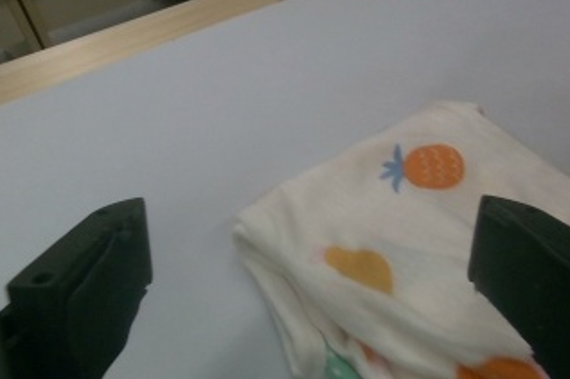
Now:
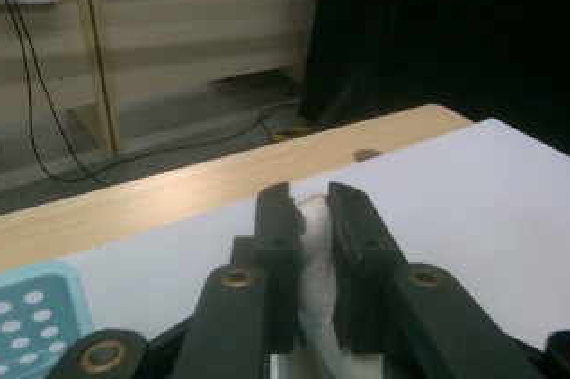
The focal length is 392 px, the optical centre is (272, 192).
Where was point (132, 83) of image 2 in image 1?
[60, 10]
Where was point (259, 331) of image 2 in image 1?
on the gripper
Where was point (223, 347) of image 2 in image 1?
on the gripper
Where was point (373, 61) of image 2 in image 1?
out of view
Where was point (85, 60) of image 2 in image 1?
out of view
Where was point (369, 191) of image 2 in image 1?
[285, 25]
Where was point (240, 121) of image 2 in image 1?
hidden
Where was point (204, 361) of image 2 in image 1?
on the gripper
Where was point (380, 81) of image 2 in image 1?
out of view
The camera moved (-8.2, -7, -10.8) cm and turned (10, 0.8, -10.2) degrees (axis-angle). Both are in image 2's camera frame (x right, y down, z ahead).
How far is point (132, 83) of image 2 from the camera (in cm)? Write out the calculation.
In image 1: (60, 10)
Lens distortion: small
Without the rotation = (60, 10) rotated by (-10, -0.8, 10.2) degrees = (95, 54)
Parallax in x = 95 − 132 = -37 px
Pixels from centre = 95 − 272 = -177 px
Depth = (focal length × move right − pixels from centre × move ahead) / parallax = (392 × (-8.2) − (-177) × (-10.8)) / (-37) = (-3214.4 − 1911.6) / (-37) = -5126 / (-37) = 138.5 cm
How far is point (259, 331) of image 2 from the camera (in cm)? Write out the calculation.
In image 1: it moves with the camera, so can't triangulate
Depth ≈ 5.7 cm
